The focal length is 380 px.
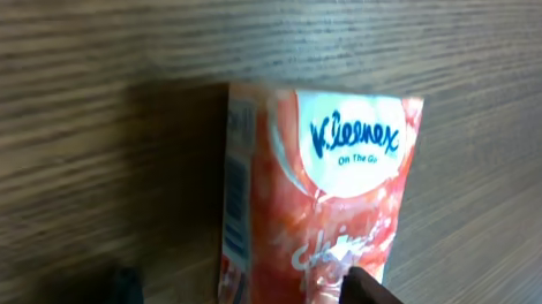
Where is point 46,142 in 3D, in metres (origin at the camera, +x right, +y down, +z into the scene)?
(-0.049, -0.002, 0.078)

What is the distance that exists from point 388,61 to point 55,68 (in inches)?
4.31

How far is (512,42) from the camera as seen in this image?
0.20m

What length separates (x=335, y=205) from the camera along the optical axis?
93mm

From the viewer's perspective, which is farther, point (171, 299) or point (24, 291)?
point (171, 299)

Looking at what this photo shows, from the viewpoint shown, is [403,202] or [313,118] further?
[403,202]

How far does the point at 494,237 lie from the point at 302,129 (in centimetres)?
21.4

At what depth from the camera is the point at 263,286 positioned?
93mm

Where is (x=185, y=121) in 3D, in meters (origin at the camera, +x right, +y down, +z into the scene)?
(-0.022, -0.008, 0.096)

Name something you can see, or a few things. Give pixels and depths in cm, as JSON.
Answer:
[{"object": "pack", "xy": [318, 236], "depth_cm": 9.3}]

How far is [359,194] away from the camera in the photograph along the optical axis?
9.7 centimetres

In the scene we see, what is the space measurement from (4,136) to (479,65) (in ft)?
0.62

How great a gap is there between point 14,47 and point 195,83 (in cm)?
4.1

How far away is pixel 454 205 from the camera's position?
0.651 feet

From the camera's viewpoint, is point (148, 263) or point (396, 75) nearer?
point (148, 263)

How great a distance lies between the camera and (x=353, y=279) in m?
0.09

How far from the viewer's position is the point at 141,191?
93 mm

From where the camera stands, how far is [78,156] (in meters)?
0.08
